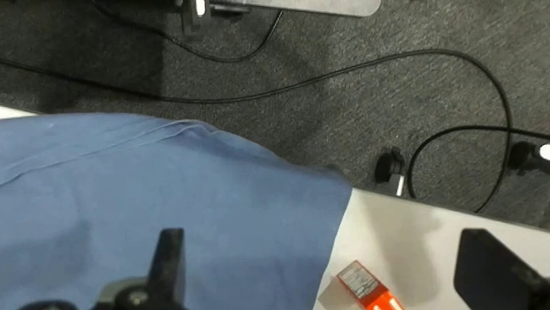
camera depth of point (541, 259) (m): 0.65
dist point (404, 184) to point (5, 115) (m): 1.07
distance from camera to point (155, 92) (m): 1.25
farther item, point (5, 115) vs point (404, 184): point (404, 184)
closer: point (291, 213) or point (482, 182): point (291, 213)
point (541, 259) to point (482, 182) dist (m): 0.80
